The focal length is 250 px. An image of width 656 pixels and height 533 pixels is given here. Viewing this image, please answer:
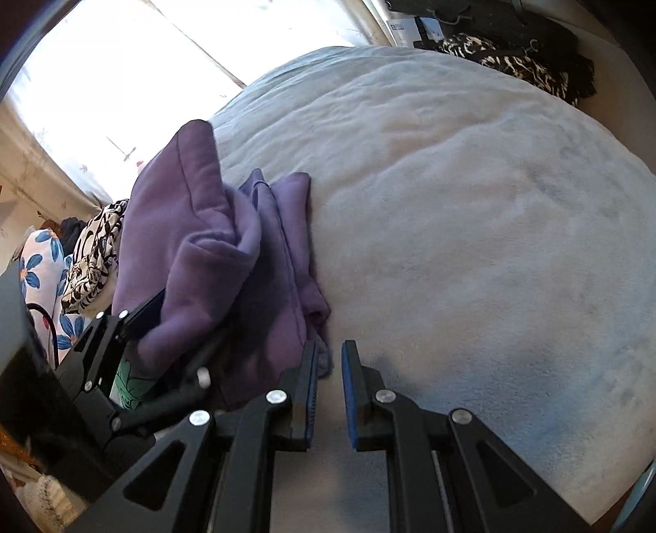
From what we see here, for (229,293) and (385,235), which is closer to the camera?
(229,293)

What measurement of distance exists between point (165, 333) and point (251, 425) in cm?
11.0

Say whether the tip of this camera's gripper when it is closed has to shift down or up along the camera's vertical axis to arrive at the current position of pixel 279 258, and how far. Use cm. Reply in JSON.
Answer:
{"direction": "up", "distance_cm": 5.5}

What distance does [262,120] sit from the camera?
49.7 centimetres

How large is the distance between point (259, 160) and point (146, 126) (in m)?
1.169

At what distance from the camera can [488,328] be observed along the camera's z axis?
128mm

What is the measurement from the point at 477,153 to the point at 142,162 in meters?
1.562

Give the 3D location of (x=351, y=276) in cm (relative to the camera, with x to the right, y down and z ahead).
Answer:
(1.7, -0.4, 19.4)

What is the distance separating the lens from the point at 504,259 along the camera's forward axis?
14.1cm

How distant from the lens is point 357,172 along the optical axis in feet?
0.841

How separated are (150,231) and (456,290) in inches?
10.05

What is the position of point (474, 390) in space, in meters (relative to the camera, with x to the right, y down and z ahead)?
(0.082, 0.061, 0.115)

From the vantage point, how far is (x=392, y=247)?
7.44 inches

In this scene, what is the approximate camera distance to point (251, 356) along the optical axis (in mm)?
158

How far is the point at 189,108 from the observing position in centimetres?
89.3

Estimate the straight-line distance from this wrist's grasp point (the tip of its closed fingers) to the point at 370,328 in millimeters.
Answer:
46

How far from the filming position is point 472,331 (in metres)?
0.133

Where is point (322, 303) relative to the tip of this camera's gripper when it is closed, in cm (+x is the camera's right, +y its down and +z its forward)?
(-0.6, -2.1, 5.5)

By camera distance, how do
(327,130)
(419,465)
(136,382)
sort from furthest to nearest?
(327,130), (136,382), (419,465)

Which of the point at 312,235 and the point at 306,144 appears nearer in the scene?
the point at 312,235

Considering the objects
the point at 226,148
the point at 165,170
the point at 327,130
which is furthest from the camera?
the point at 226,148

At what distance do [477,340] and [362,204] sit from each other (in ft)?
0.517

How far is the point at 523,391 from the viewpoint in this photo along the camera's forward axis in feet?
0.324

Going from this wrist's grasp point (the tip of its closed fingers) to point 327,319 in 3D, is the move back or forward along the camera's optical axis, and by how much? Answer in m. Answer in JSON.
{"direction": "forward", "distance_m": 0.056}

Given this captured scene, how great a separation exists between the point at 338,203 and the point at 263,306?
0.133 meters

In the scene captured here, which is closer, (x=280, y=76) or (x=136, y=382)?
(x=136, y=382)

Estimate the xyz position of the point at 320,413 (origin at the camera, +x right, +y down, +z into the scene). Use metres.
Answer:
(-0.006, 0.088, 0.152)
